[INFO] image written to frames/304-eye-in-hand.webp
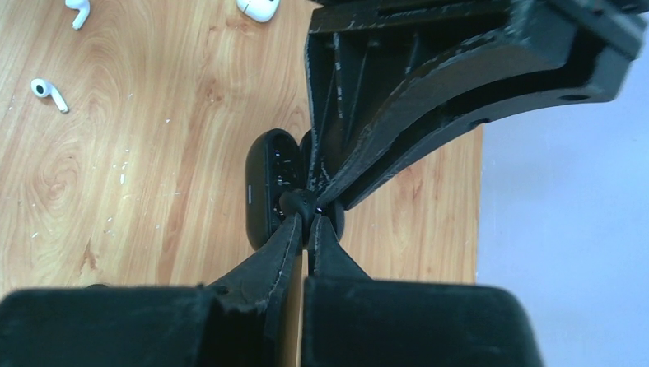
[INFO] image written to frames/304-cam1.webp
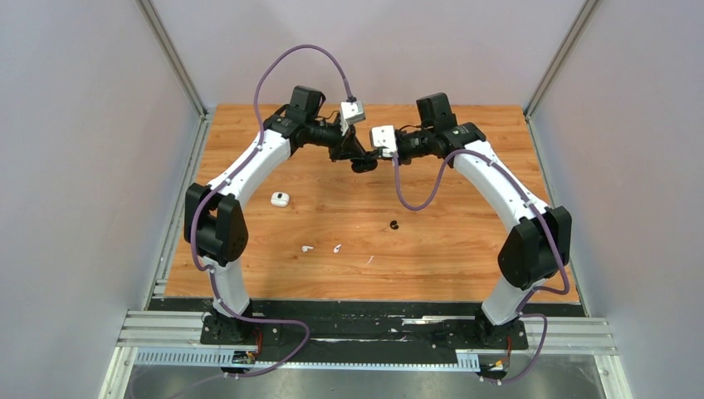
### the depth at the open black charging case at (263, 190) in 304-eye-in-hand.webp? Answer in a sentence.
The camera is separated from the open black charging case at (263, 190) in 304-eye-in-hand.webp by 0.171 metres.

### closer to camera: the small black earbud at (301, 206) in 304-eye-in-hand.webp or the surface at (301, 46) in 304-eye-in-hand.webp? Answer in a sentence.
In the comparison between the small black earbud at (301, 206) in 304-eye-in-hand.webp and the surface at (301, 46) in 304-eye-in-hand.webp, the closer to the camera is the small black earbud at (301, 206) in 304-eye-in-hand.webp.

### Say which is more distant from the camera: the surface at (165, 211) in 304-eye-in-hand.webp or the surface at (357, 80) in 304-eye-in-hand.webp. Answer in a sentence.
Of the surface at (165, 211) in 304-eye-in-hand.webp and the surface at (357, 80) in 304-eye-in-hand.webp, the more distant from the viewpoint is the surface at (165, 211) in 304-eye-in-hand.webp.

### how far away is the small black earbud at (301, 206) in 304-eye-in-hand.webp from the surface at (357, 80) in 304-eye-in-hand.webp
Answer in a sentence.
The direct distance between the surface at (357, 80) in 304-eye-in-hand.webp and the small black earbud at (301, 206) in 304-eye-in-hand.webp works out to 0.057 metres.

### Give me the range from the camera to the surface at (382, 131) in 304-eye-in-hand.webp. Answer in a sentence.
Along the camera's viewing axis, the surface at (382, 131) in 304-eye-in-hand.webp is 0.126 metres out.

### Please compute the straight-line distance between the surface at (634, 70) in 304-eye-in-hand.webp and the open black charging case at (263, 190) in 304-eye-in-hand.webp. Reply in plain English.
Straight-line distance, the surface at (634, 70) in 304-eye-in-hand.webp to the open black charging case at (263, 190) in 304-eye-in-hand.webp: 0.497 metres.

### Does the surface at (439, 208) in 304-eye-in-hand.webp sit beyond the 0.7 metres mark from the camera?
No.

